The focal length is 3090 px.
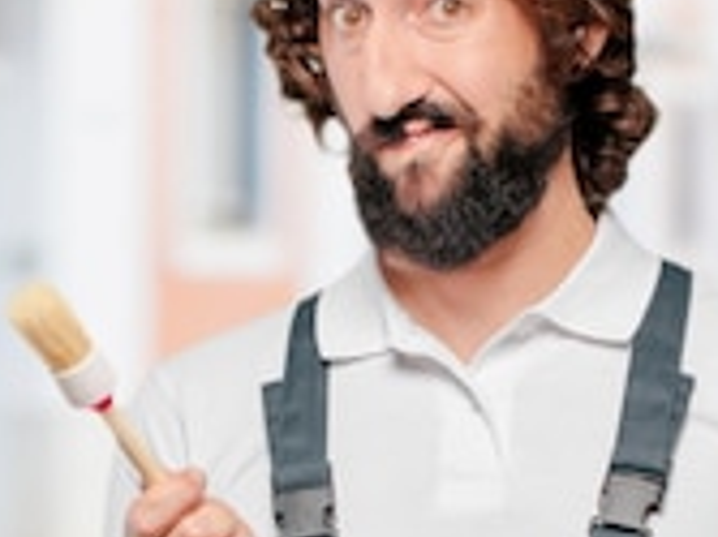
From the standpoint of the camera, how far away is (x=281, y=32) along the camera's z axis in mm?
2367

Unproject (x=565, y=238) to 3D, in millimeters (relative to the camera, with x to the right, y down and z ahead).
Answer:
(148, -22, 2247)

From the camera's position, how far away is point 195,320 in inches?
636

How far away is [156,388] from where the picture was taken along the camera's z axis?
230 cm

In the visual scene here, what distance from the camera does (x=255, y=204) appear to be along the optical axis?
17.4 m

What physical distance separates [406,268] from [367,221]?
50mm

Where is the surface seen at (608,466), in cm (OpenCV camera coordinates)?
(17, 13, 211)

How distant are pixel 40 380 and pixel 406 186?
1228cm

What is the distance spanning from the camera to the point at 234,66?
17.1m

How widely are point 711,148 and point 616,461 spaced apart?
1076 inches

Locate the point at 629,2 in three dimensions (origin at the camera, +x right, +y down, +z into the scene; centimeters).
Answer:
(20, -20, 231)

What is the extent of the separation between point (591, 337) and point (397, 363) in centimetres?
14

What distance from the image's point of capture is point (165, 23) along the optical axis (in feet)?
51.4

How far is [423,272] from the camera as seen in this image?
220 centimetres

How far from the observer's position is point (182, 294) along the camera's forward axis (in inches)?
630

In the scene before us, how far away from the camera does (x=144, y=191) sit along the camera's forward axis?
1530 centimetres

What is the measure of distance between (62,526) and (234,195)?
345 centimetres
